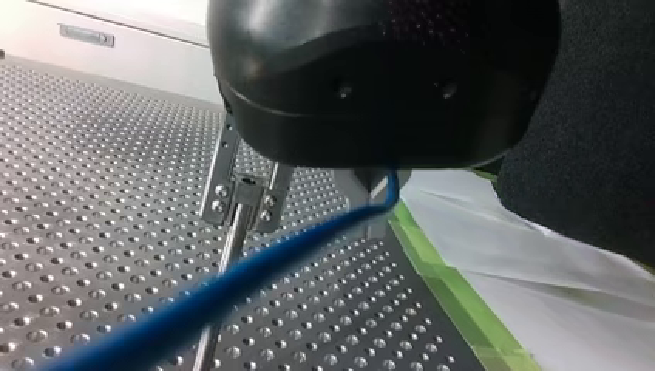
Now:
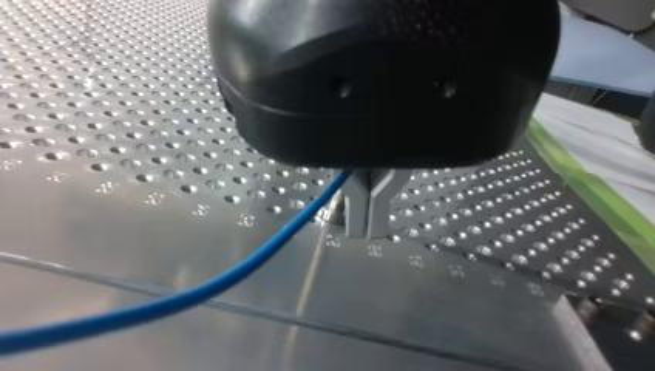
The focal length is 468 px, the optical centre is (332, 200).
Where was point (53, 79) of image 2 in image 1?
out of view
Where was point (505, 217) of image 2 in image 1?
[367, 356]
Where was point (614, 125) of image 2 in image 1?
[476, 188]
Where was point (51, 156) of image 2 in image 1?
out of view
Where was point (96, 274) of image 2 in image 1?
out of view
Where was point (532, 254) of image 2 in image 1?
out of view
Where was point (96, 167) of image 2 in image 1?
out of view
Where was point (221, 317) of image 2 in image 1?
out of view
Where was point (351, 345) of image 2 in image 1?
out of view
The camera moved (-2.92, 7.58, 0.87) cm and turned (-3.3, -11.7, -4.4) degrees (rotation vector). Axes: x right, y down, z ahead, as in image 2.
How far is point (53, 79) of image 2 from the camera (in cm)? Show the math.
Same point in image 1: out of view, so can't triangulate
Depth ≈ 28.3 cm
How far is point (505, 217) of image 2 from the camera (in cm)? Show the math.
Same point in image 1: (367, 356)
Lens distortion: small
With the camera's turn undone = (367, 356) rotated by (3.3, 11.7, 4.4) degrees = (453, 337)
Disparity in y = 337 - 217 = 120 px
Pixels from centre = 337 - 200 = 137 px
Depth = (focal length · move down - pixels from centre · move ahead) / disparity = (468 · 7.58 - 137 · 0.87) / 120 = (3547.44 - 119.19) / 120 = 3428.25 / 120 = 28.6 cm
